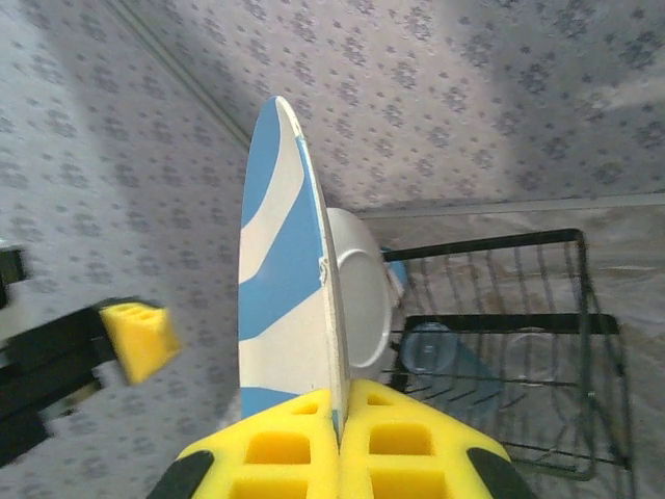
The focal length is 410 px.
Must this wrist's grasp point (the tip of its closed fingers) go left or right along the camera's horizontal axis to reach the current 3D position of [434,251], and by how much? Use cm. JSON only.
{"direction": "right", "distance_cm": 11.0}

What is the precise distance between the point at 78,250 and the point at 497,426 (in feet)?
2.356

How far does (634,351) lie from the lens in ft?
1.619

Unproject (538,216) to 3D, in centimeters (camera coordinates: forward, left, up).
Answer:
(68.7, -34.9, 5.7)

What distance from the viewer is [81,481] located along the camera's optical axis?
707mm

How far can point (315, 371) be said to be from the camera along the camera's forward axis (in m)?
0.126

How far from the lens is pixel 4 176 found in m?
0.625

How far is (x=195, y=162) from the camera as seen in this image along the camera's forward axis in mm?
854

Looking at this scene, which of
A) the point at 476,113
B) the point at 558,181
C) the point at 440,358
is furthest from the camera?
the point at 558,181

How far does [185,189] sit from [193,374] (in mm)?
391

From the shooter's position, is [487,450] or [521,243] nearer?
[487,450]

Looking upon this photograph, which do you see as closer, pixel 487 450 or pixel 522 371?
pixel 487 450

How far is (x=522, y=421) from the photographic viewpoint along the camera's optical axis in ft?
1.704

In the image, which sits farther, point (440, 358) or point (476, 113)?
point (476, 113)

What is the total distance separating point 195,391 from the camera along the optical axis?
862mm

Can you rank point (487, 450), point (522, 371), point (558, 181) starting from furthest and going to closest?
point (558, 181), point (522, 371), point (487, 450)

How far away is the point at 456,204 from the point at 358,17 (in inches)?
16.17

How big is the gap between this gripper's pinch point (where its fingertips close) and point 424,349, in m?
0.404

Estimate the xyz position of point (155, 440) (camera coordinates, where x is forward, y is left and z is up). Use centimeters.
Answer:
(80.1, 35.6, -37.9)

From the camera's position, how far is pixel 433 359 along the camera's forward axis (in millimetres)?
464

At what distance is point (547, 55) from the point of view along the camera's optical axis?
1.678ft

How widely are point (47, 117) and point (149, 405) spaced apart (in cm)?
55.1

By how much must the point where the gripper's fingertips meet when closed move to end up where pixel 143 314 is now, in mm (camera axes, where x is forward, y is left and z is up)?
(181, 130, -8)

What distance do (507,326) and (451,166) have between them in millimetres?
324

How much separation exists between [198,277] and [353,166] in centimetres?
40.7

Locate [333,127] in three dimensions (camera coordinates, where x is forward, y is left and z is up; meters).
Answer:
(0.796, 0.002, 0.241)

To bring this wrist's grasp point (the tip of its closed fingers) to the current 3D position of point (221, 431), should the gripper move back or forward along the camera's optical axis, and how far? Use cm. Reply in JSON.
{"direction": "back", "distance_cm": 2.4}
